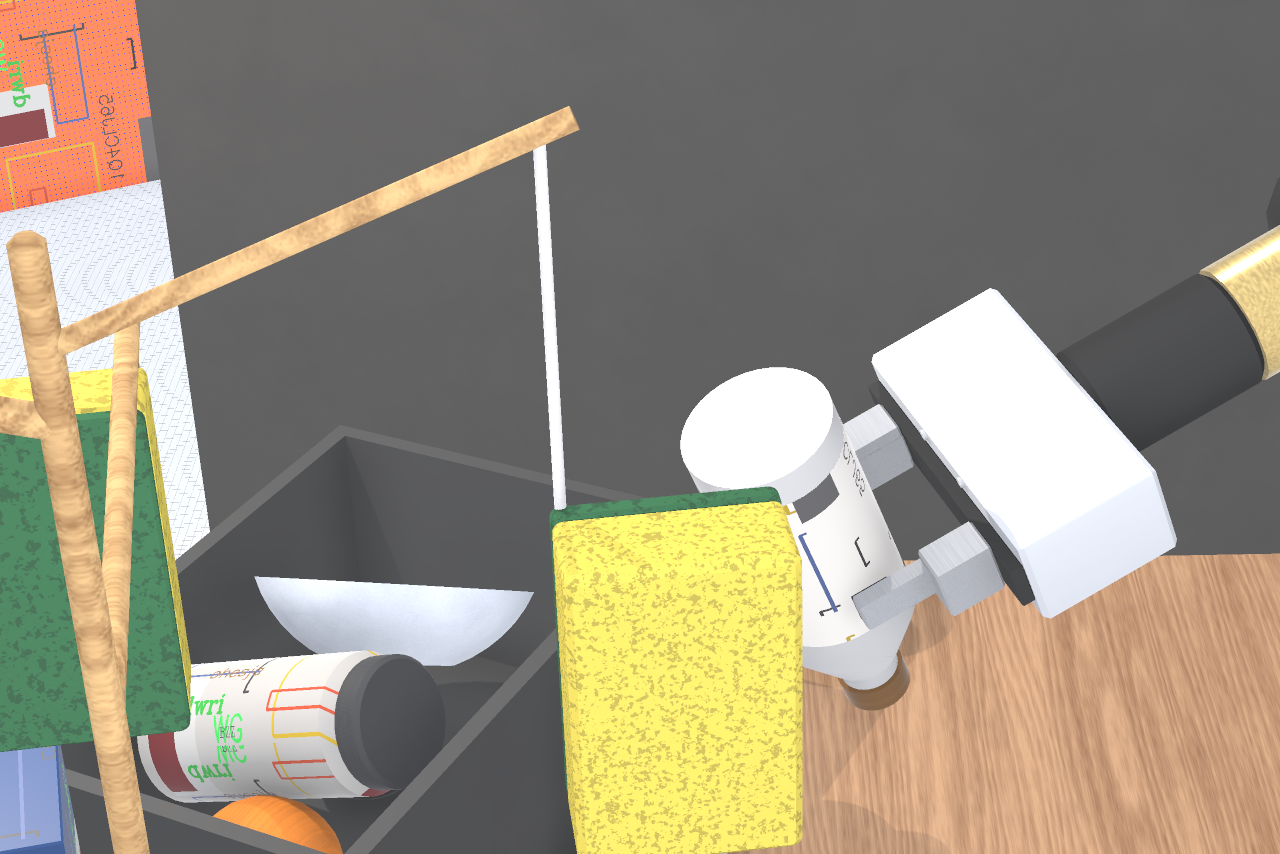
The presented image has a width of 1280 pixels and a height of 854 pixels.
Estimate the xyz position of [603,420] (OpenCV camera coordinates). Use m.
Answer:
(-0.024, -0.004, 1.624)

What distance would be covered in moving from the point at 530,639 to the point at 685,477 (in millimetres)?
398

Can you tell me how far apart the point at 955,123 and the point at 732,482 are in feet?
2.026

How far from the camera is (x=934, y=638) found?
50.89 inches

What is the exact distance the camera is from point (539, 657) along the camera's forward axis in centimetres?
108.1

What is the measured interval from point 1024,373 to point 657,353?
0.590 m

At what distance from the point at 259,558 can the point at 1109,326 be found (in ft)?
1.433

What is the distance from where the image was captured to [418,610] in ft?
3.642

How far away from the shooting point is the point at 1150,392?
101.1 centimetres

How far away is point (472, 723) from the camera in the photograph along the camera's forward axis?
3.413 ft

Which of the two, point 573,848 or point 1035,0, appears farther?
point 1035,0

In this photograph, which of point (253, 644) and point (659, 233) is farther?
point (659, 233)

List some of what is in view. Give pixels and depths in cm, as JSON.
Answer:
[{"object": "bottle", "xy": [823, 513], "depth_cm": 97.0}, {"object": "jar", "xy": [300, 729], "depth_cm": 105.7}]

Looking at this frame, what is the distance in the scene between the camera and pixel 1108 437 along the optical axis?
989 millimetres

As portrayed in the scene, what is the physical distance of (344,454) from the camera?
1261 mm

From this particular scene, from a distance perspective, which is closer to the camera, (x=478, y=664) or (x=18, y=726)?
(x=18, y=726)

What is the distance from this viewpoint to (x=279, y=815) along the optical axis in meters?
1.065

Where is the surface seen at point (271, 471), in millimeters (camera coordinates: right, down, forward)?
(-247, 30, 1648)
